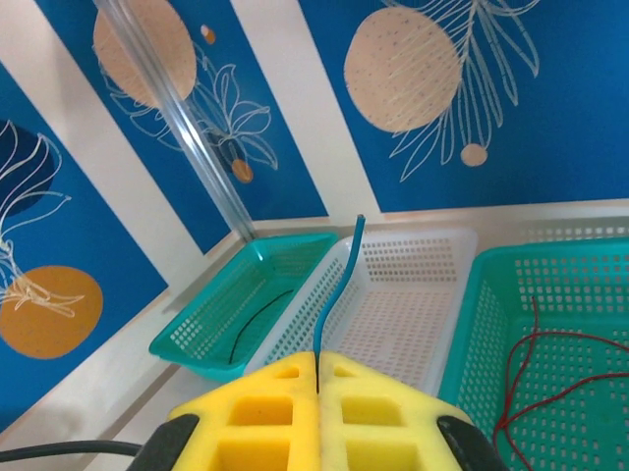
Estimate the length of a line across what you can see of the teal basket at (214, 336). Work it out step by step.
True span ≈ 35.6 cm
Edges: (187, 367), (317, 233)
Span in pixels = √((317 − 187)² + (367 − 233)²) = 187 px
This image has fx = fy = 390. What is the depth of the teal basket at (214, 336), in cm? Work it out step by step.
Distance from the camera = focal length × true span ÷ span in pixels = 390 × 35.6 ÷ 187 = 74.2 cm
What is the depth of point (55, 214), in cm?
68.4
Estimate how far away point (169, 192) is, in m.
0.847
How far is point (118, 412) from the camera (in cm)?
76.0
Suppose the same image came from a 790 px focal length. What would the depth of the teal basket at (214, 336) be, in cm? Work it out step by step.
Distance from the camera = focal length × true span ÷ span in pixels = 790 × 35.6 ÷ 187 = 150.4 cm
